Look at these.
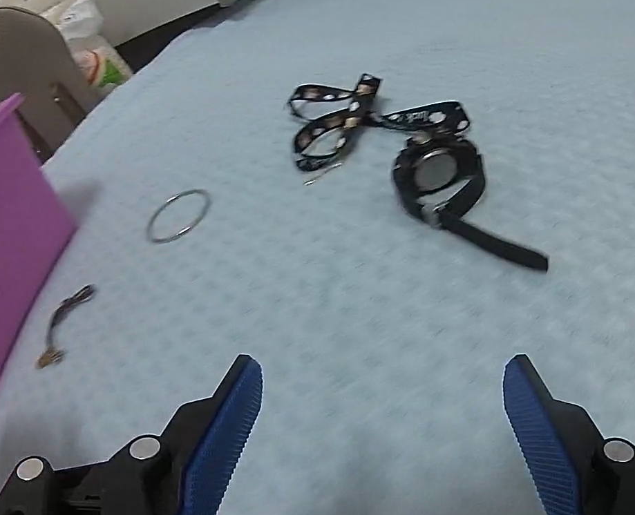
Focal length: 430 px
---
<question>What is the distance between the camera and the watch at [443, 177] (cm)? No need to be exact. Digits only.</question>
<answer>30</answer>
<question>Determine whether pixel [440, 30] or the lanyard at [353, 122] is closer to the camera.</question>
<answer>lanyard at [353, 122]</answer>
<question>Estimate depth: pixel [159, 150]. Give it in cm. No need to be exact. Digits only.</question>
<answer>52</answer>
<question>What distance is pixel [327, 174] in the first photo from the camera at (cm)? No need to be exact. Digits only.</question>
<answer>36</answer>
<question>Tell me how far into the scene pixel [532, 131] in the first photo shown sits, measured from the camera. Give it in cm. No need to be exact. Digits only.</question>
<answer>32</answer>
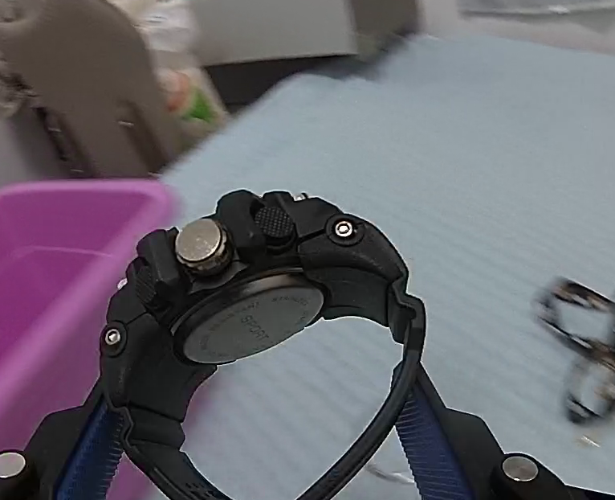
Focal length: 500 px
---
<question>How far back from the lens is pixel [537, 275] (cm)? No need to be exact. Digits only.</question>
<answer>45</answer>
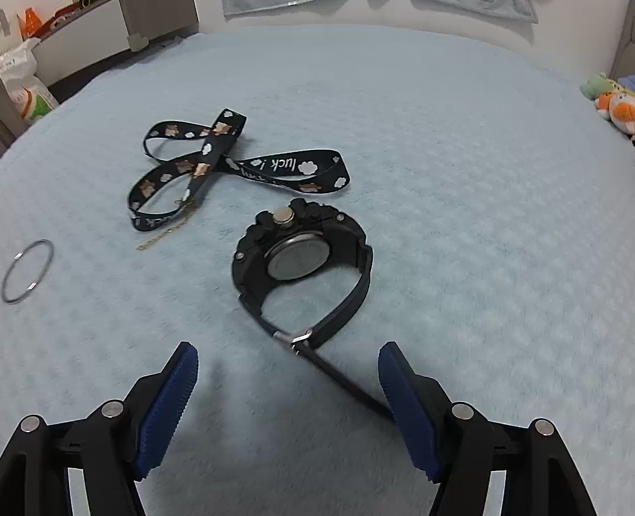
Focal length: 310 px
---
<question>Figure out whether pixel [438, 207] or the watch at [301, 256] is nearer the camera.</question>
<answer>watch at [301, 256]</answer>
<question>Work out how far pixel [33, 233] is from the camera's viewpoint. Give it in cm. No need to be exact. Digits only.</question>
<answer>21</answer>
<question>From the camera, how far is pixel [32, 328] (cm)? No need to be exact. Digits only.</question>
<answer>14</answer>
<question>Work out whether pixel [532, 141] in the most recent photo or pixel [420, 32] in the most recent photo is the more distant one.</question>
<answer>pixel [420, 32] in the most recent photo</answer>
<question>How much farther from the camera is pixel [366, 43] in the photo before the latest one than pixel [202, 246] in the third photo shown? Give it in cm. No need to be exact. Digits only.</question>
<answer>72</answer>
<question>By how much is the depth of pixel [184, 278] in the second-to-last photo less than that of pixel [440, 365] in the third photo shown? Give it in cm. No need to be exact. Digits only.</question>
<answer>5</answer>
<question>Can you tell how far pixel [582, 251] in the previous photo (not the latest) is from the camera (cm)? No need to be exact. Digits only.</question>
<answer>46</answer>
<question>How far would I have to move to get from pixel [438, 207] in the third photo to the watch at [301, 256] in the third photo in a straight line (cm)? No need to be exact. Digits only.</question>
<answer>11</answer>
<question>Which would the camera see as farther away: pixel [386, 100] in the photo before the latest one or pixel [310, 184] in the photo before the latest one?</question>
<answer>pixel [386, 100] in the photo before the latest one</answer>
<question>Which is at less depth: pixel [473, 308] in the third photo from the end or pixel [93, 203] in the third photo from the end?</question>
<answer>pixel [473, 308] in the third photo from the end</answer>
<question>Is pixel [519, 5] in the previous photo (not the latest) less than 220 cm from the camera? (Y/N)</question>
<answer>Y</answer>
